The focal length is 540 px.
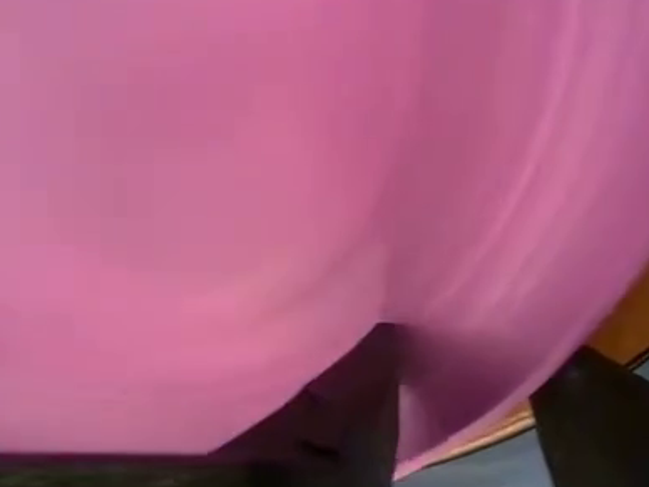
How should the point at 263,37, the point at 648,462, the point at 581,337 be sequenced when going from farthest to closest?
the point at 263,37 > the point at 581,337 > the point at 648,462

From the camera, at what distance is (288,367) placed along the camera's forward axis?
13.0 cm

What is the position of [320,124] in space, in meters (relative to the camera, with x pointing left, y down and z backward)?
(0.001, -0.026, -0.120)

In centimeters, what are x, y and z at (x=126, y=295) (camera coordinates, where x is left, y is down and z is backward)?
(4.8, 1.3, -14.2)

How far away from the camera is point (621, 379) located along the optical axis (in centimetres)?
7.2

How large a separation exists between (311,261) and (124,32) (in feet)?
0.211

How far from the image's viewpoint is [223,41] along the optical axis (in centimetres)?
12.1

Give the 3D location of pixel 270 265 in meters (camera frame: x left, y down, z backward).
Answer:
(0.012, 0.005, -0.130)

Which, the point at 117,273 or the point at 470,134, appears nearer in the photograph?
the point at 470,134

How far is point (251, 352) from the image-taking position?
0.439 feet

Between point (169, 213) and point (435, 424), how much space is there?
3.10 inches

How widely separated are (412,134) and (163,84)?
0.058m

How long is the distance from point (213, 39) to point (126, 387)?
88 mm

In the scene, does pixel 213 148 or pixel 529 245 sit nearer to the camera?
pixel 529 245

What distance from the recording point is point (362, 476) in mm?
68

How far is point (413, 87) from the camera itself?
109 mm

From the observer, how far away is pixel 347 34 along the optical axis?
111mm

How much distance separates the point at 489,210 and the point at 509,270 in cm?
1.2

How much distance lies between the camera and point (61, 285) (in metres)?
0.144

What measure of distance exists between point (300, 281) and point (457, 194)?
4.4 cm

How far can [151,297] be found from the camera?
0.460ft

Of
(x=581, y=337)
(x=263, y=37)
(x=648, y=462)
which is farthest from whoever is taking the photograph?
(x=263, y=37)

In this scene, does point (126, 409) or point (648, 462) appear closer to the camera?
point (648, 462)
